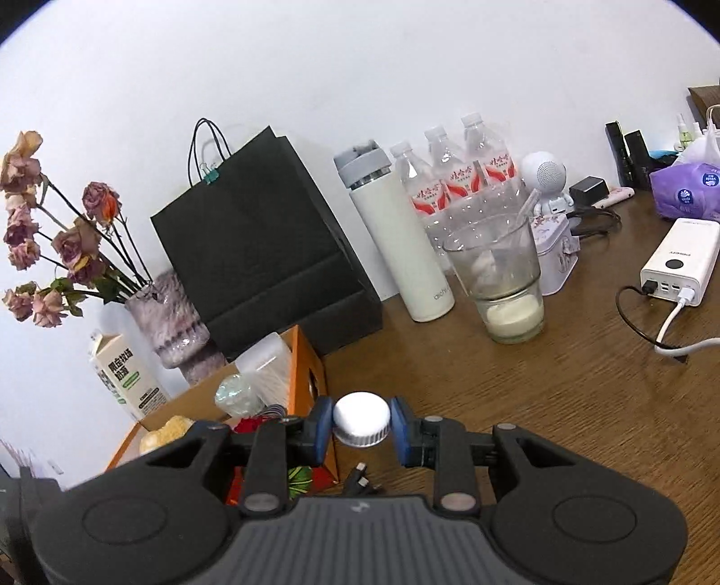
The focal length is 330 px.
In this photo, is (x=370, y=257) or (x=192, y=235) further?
(x=370, y=257)

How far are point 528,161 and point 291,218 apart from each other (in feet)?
1.238

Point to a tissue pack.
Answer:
(688, 188)

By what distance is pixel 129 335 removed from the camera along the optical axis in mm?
639

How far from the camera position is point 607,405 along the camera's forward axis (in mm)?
179

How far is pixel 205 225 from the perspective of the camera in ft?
1.445

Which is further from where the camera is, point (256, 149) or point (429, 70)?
point (429, 70)

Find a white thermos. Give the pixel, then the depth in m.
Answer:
(400,243), 0.385 m

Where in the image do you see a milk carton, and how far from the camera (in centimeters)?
[123,373], 45.0 centimeters

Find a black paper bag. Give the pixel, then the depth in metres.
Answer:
[265,243], 0.444 metres

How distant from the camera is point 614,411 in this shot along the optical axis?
172mm

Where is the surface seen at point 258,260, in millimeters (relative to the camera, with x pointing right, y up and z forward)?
(-148, 90, 455)

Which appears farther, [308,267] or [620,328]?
[308,267]

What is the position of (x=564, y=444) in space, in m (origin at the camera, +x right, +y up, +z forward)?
(0.130, -0.078, 0.177)

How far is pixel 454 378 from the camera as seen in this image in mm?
301

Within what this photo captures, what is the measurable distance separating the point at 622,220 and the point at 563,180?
0.382ft

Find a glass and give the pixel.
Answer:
(499, 278)

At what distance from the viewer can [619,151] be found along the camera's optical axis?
1.428ft

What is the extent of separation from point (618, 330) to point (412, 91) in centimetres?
46.4

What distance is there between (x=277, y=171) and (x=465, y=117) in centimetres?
30.4

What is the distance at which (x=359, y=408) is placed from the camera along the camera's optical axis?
0.122 m

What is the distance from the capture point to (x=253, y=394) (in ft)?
1.313

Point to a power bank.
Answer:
(679, 261)
